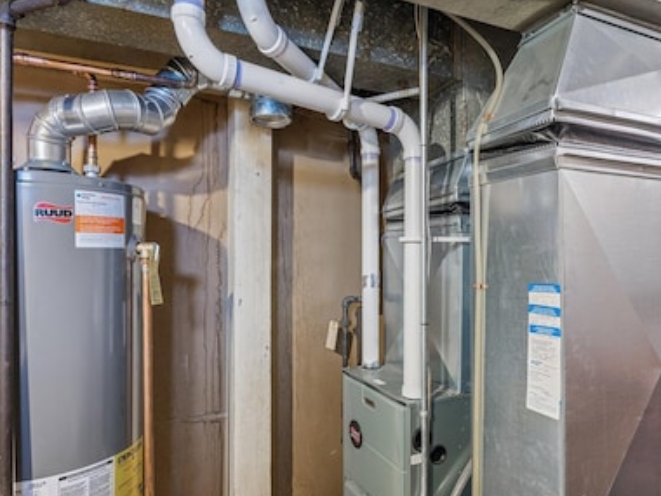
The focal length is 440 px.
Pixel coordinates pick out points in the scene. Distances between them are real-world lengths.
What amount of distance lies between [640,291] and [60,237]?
1.55 meters

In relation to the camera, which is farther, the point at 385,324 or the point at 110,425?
the point at 385,324

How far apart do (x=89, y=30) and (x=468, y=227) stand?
1303 millimetres

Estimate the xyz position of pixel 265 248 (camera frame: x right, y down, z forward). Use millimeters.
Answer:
(-269, 8, 1795)

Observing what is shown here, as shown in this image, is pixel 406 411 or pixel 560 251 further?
pixel 406 411

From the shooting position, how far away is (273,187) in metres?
2.01

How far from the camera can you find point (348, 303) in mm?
1993

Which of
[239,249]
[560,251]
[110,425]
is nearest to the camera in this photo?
[560,251]

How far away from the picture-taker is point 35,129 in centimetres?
133

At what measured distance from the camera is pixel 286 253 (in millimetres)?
2007

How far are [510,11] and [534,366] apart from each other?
3.11 ft

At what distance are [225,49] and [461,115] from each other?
0.86 metres

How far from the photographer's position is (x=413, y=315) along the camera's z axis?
1477mm

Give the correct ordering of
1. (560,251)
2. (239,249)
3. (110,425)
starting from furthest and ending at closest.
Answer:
(239,249) > (110,425) > (560,251)

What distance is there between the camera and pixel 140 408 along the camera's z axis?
4.62ft

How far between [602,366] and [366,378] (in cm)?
82

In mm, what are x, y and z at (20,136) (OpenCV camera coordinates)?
(-1275, -448, 1812)

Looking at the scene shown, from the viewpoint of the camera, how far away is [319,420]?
2.01 metres

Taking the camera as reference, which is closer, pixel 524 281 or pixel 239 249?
pixel 524 281

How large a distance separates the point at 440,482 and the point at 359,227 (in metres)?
1.17

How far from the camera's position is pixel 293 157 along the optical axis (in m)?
2.05

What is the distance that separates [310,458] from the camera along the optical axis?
1977mm

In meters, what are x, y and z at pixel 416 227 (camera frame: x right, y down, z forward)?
(0.29, -0.06, 1.50)
